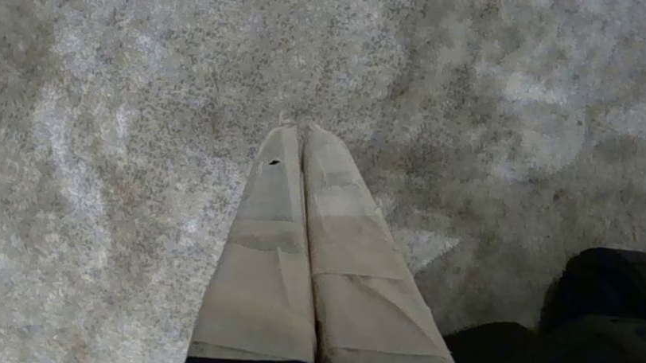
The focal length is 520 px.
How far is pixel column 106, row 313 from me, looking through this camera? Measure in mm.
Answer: The depth is 515 millimeters.
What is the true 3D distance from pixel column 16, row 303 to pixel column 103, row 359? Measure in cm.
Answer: They're about 10.9 centimeters apart.
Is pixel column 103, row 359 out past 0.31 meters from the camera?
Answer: yes
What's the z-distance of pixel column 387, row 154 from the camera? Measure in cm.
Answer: Somewhere near 50.5 centimeters.
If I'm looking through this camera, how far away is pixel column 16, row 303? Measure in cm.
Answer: 50.2 centimeters or so.
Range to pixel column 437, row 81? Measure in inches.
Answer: 19.3 inches.
